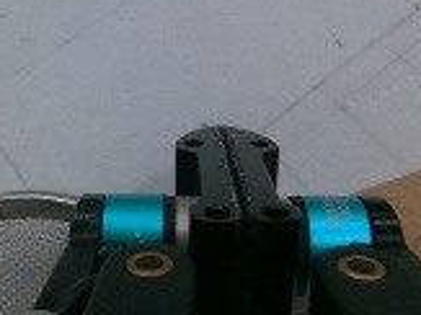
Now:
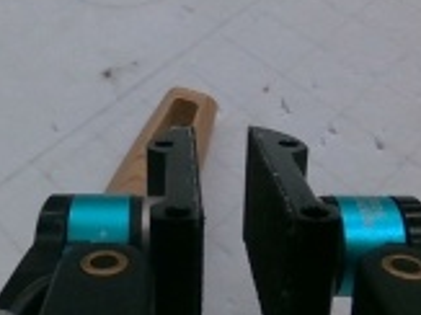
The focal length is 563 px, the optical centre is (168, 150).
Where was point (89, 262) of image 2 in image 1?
on the gripper
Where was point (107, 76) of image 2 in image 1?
out of view
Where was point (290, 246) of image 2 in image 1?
on the gripper
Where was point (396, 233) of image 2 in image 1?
on the gripper
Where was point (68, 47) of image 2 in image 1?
out of view
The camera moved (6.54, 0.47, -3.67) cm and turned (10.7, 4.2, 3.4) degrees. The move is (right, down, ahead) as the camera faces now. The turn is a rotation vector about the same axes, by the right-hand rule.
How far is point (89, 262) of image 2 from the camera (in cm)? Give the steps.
Same point in image 1: it moves with the camera, so can't triangulate
Depth by eye ≈ 6.8 cm
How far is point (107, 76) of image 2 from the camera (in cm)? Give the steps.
Same point in image 1: out of view, so can't triangulate
Depth by eye ≈ 18.8 cm
